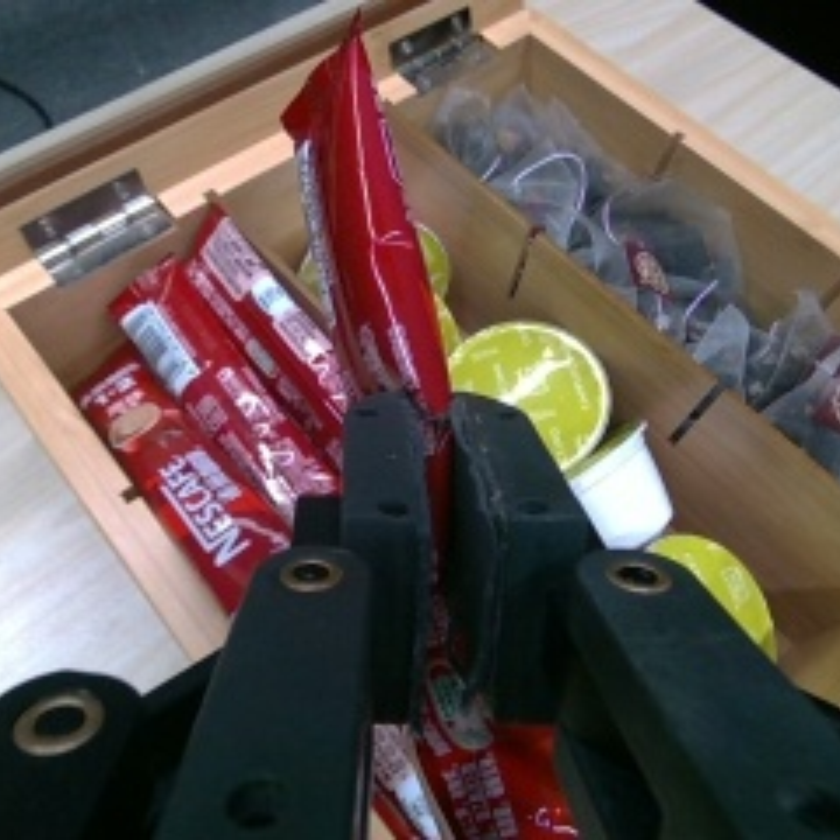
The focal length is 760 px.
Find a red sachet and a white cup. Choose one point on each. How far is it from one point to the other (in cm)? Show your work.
Red sachet: at (225, 530), depth ≈ 16.3 cm
White cup: at (617, 488), depth ≈ 21.4 cm
Difference in the image plane ≈ 10.1 cm
Depth difference = 21.4 − 16.3 = 5.1 cm
Straight-line distance = √(difference in the image plane² + depth difference²) = √(10.1² + 5.1²) = 11.3 cm
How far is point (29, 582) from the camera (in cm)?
24.5
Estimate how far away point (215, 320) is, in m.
0.219
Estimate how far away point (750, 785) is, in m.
0.048
